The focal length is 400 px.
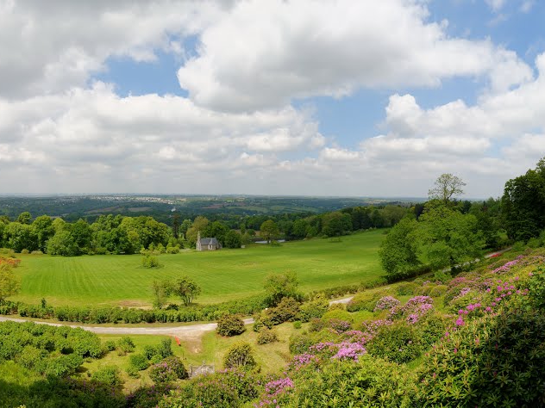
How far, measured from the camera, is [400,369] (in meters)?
8.92

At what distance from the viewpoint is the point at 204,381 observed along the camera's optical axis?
1385 cm

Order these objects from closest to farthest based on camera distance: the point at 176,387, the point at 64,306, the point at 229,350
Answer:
the point at 176,387, the point at 229,350, the point at 64,306

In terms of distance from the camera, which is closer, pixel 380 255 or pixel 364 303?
pixel 364 303

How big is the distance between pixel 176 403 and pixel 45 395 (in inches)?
238

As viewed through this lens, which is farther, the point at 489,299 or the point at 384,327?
the point at 384,327

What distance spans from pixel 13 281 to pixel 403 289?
121ft

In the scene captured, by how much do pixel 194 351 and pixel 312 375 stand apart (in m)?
21.8

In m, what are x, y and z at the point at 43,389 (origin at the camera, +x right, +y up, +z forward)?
(-8.63, -7.11, 16.31)

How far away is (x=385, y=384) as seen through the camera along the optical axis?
7.96 metres

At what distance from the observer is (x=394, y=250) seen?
48521 millimetres

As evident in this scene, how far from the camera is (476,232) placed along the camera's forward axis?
166ft

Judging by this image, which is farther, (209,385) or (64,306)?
(64,306)

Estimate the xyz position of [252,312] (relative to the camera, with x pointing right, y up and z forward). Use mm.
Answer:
(-1749, -10510, 38676)

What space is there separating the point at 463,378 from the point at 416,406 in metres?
1.09

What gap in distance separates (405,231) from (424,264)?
498cm

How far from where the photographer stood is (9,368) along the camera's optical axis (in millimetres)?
18376

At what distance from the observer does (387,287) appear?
39.9m

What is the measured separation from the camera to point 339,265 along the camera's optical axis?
67.9 m

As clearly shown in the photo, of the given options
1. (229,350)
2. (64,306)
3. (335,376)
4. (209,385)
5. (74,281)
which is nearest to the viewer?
(335,376)

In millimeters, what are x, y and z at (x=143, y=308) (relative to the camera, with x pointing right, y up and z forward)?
(-13442, -11168, 44176)

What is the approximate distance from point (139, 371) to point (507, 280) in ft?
68.0

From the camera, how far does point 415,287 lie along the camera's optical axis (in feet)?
105
